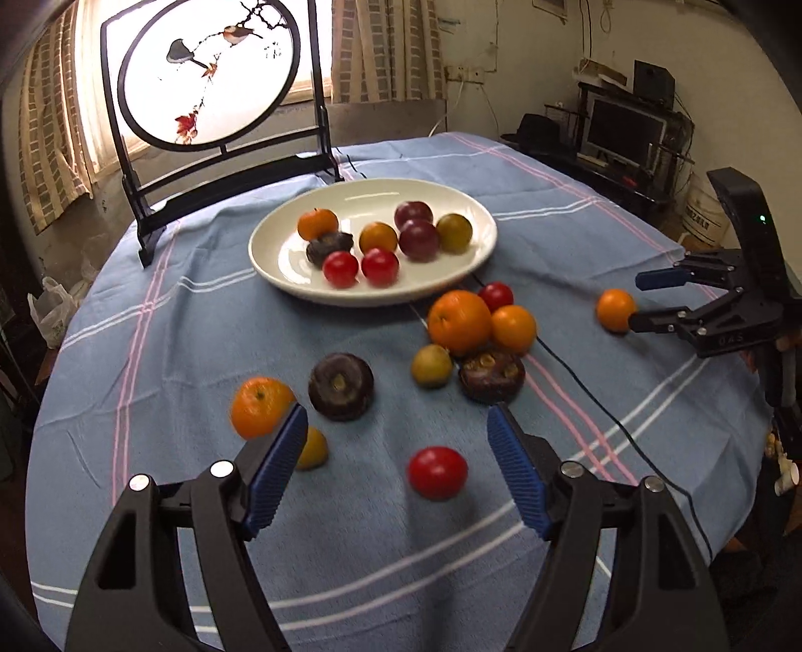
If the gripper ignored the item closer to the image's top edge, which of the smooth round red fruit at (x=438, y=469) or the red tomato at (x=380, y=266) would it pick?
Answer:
The smooth round red fruit.
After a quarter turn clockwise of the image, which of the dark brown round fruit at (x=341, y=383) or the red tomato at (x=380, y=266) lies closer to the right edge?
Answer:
The red tomato.
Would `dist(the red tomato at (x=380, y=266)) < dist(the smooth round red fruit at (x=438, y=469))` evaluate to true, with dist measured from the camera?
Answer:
No.
